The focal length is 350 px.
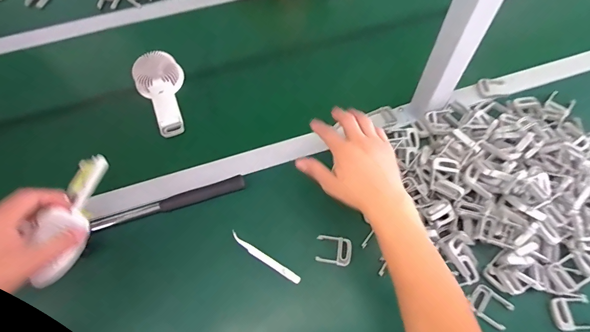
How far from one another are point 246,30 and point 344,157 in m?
0.512

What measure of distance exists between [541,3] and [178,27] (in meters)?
2.202

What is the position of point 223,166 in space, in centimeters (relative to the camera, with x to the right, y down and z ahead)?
(-11.8, 0.0, 57.5)

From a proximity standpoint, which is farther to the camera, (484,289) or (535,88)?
(535,88)

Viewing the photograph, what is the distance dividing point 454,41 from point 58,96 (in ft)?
2.814

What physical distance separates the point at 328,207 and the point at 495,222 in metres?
0.243

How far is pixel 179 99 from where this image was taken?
0.655 m

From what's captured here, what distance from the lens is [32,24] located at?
793 millimetres

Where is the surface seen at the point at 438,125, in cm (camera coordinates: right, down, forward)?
(23.7, -6.6, 57.5)

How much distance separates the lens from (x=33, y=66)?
2.561 ft

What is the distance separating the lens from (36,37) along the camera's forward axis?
0.767 m

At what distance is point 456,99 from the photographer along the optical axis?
2.010 ft

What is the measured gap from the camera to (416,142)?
22.51 inches

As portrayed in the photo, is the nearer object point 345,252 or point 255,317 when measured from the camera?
point 345,252

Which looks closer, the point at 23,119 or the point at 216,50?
the point at 23,119

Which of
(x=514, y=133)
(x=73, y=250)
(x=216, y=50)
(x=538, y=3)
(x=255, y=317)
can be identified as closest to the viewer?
(x=73, y=250)

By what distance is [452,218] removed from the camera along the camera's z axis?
495 mm

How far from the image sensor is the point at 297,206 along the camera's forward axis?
599 mm

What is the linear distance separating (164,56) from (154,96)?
0.081m

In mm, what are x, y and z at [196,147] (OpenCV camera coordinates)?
(-185, -34, 655)

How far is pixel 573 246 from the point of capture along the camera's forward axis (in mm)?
485

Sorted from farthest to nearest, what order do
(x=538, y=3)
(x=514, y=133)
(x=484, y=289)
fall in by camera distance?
(x=538, y=3)
(x=514, y=133)
(x=484, y=289)

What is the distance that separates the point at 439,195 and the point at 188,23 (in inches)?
26.01
